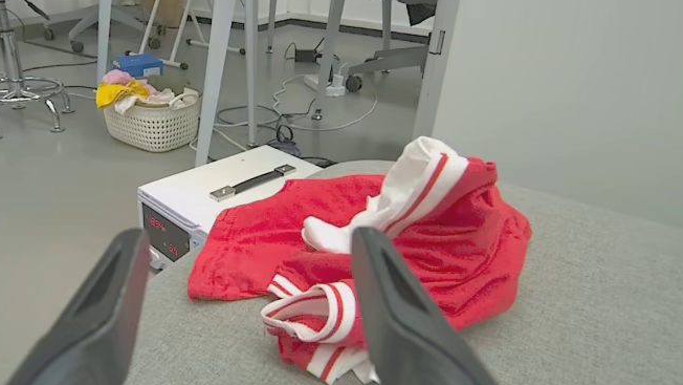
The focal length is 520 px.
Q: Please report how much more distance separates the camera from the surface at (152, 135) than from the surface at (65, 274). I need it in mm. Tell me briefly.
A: Roughly 452 mm farther from the camera.
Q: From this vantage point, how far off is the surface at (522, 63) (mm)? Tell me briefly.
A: Roughly 755 mm from the viewpoint.
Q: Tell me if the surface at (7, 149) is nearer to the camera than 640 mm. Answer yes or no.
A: no
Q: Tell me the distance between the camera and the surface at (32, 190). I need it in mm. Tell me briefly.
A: I'd say 1193 mm.
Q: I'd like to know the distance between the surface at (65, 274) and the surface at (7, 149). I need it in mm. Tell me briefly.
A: Just about 753 mm.
